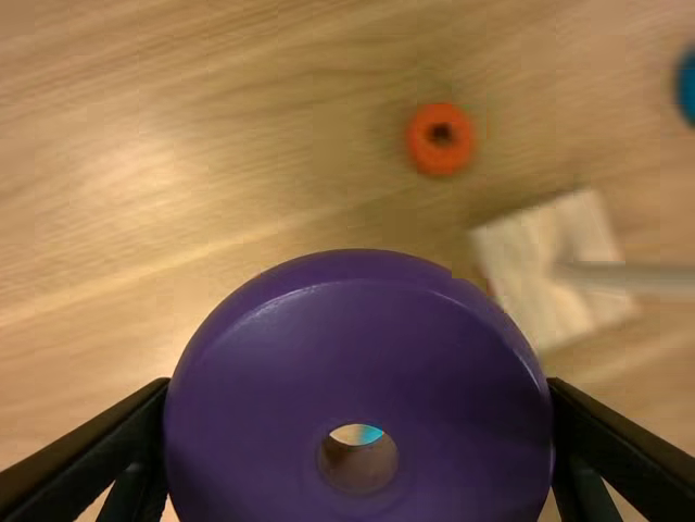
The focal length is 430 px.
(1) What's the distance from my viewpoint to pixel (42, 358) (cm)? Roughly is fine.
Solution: About 25 cm
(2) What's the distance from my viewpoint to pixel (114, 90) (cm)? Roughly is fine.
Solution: About 26 cm
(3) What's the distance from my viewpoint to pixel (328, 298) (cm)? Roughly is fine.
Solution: About 7 cm
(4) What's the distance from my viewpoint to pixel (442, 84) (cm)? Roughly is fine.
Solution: About 27 cm
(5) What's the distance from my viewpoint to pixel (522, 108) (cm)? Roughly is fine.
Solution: About 28 cm
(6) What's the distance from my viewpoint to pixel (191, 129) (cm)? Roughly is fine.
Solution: About 26 cm
